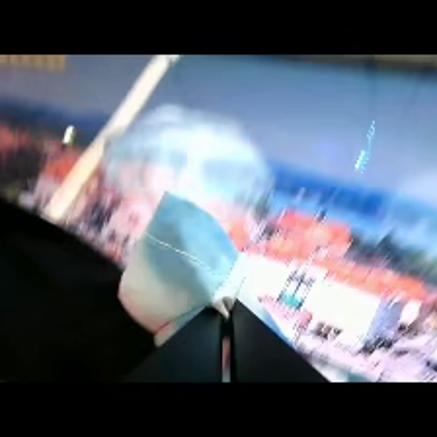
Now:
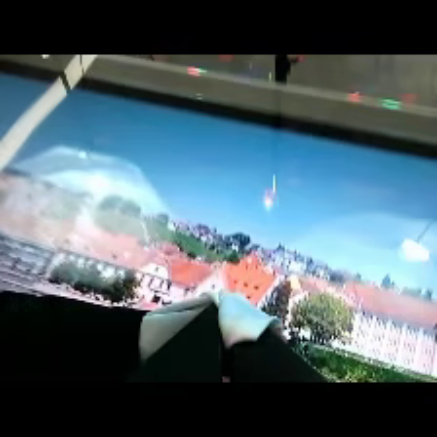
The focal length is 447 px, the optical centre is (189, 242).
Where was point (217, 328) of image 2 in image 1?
on the gripper
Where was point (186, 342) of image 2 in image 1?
on the gripper
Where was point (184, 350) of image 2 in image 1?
on the gripper
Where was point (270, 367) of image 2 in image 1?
on the gripper
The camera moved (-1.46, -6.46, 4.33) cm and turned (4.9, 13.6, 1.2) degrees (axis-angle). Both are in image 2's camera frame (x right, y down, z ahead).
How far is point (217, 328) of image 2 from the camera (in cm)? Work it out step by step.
In image 1: it moves with the camera, so can't triangulate
Depth ≈ 13.8 cm
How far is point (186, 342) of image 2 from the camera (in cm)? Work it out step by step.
In image 1: it moves with the camera, so can't triangulate
Depth ≈ 12.5 cm
